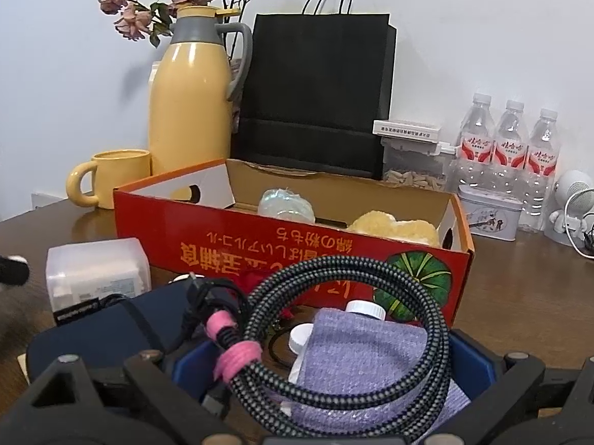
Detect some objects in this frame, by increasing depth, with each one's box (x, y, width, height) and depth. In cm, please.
1. purple cloth: [292, 309, 178, 124], 21.1 cm
2. clear plastic container: [46, 238, 105, 74], 23.1 cm
3. red cardboard box: [114, 160, 360, 165], 30.2 cm
4. clear plastic container: [257, 188, 58, 36], 39.9 cm
5. yellow mug: [66, 149, 85, 60], 46.9 cm
6. yellow thermos jug: [149, 6, 103, 169], 50.5 cm
7. dried rose: [114, 4, 38, 36], 52.2 cm
8. plastic water bottle: [519, 109, 40, 123], 57.8 cm
9. plastic water bottle: [487, 100, 40, 99], 59.2 cm
10. black paper bag: [232, 14, 163, 165], 59.8 cm
11. plastic water bottle: [457, 93, 38, 94], 60.6 cm

